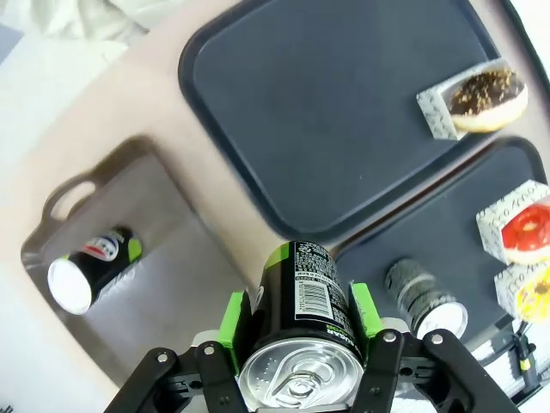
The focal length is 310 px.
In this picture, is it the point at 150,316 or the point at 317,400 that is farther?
the point at 150,316

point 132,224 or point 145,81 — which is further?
point 132,224

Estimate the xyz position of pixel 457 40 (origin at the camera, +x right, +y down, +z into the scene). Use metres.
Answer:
(0.208, -0.195, 0.274)

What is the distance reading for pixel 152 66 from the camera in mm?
294

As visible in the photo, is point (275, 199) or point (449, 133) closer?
point (449, 133)

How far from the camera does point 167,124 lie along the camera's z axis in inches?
12.22

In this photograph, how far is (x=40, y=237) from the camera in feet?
1.098

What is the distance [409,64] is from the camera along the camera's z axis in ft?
0.937

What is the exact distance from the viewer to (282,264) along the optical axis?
0.153 meters

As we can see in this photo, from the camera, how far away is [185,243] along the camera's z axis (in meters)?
0.340

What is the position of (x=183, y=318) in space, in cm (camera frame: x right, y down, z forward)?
(-11.5, 13.5, 36.5)

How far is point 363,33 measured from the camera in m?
0.280

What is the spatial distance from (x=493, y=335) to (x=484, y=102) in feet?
1.151

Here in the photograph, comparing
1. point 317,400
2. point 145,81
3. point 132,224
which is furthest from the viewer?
point 132,224

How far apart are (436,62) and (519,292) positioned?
297mm

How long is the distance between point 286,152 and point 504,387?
89.8cm

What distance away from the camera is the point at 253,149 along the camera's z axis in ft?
1.029

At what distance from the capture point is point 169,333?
1.221 feet

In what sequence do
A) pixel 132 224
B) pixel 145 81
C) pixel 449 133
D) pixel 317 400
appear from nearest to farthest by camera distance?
pixel 317 400, pixel 449 133, pixel 145 81, pixel 132 224

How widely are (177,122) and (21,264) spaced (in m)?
0.342

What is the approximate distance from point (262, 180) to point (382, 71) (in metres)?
0.172

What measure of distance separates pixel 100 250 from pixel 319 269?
22.3 centimetres

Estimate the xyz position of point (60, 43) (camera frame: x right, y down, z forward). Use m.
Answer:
(-0.271, -0.212, 0.286)
